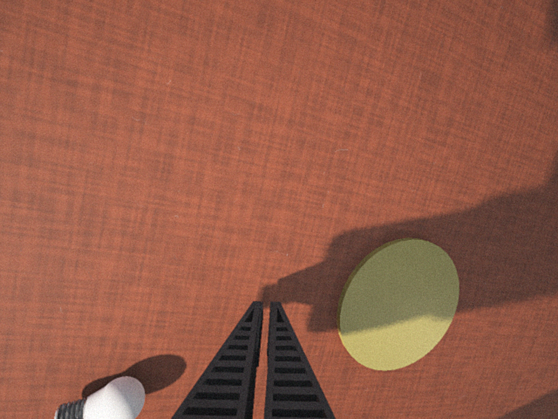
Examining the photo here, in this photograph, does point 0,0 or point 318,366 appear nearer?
point 0,0

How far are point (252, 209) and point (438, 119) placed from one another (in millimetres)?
119

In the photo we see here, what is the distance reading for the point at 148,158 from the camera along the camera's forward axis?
0.14m

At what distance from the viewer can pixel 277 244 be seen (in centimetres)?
16.1

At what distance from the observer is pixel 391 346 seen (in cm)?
19.3

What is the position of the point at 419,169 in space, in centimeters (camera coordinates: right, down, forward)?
(8.2, -2.3, 17.8)

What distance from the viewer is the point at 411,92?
16.6 cm

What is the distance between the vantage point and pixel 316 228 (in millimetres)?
166

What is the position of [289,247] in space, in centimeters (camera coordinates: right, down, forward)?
(0.5, 2.0, 16.3)

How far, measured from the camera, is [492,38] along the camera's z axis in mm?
175

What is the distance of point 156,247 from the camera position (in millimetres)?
143

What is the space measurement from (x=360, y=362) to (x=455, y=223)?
106 mm

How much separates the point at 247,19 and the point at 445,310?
206 mm

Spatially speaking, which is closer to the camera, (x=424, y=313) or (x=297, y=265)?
(x=297, y=265)

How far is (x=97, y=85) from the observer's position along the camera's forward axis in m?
0.12

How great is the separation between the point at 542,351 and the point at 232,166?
0.29m
